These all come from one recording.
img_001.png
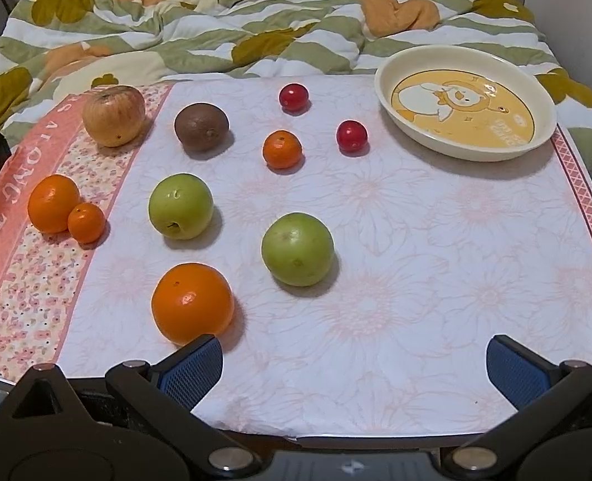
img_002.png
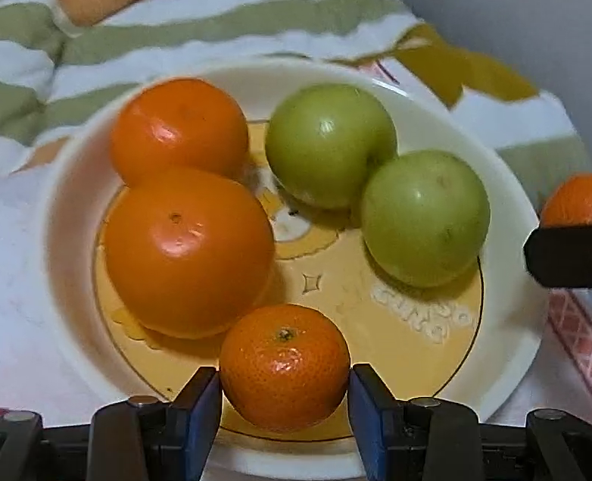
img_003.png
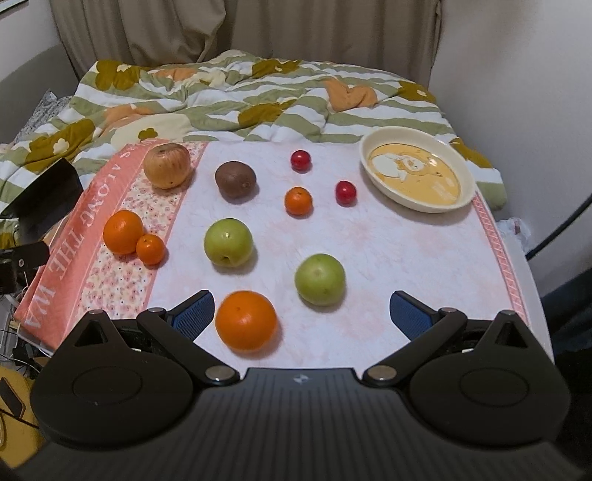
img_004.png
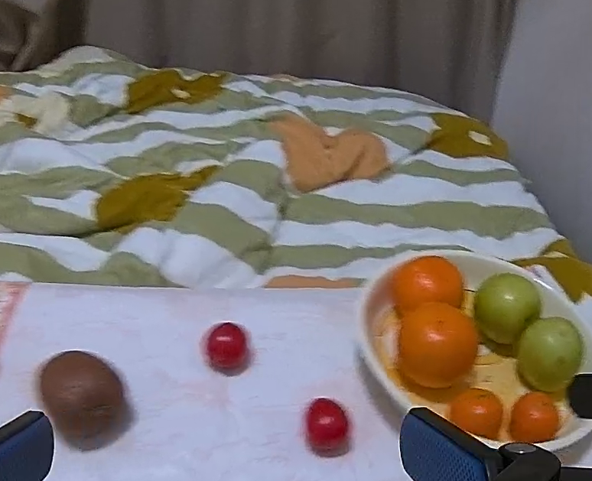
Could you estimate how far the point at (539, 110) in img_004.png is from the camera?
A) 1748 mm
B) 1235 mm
B

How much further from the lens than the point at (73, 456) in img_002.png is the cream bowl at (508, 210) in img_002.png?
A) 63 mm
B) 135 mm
B

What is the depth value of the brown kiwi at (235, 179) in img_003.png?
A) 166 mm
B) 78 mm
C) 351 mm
C

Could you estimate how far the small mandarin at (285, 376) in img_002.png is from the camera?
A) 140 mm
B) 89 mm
A

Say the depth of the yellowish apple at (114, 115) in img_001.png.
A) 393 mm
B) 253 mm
A

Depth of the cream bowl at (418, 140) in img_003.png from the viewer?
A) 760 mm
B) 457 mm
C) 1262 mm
B

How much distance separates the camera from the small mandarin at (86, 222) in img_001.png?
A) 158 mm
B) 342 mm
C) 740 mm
B

